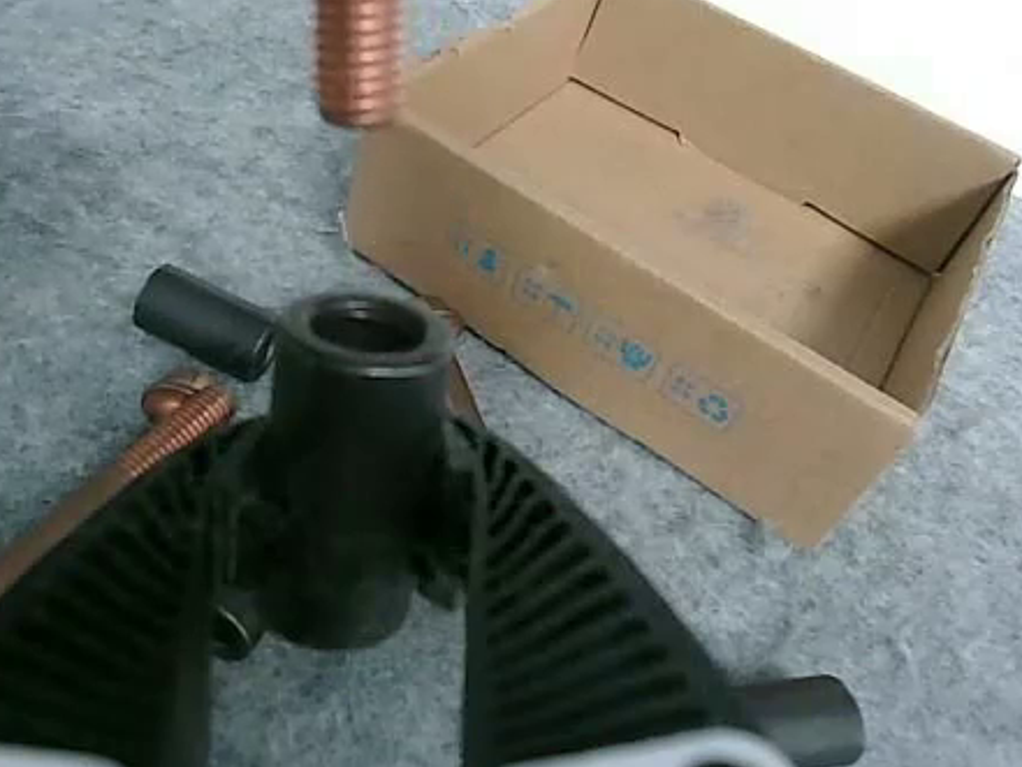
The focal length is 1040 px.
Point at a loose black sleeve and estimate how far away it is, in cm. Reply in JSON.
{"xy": [202, 318], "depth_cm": 25.4}
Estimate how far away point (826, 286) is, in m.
0.338
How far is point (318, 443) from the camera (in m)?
0.111
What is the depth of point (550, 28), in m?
0.356
